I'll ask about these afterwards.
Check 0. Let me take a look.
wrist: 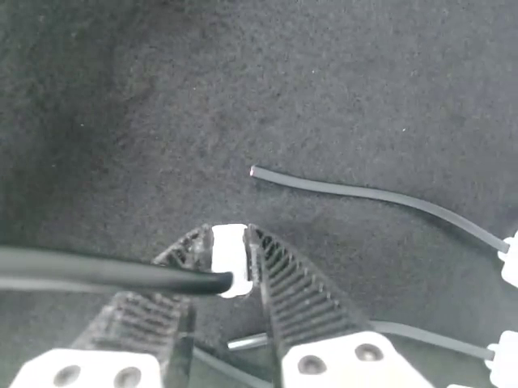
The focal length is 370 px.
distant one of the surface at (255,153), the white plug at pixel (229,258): surface at (255,153)
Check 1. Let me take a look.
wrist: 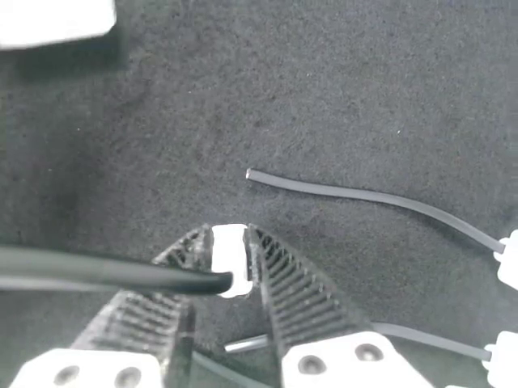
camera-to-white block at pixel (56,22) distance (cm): 15
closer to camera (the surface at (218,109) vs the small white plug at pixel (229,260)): small white plug at pixel (229,260)
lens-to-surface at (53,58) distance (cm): 16
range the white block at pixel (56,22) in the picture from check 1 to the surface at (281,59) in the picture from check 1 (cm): 10
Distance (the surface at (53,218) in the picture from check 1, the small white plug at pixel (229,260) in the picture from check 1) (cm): 8
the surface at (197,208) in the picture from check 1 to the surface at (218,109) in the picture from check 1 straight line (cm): 5
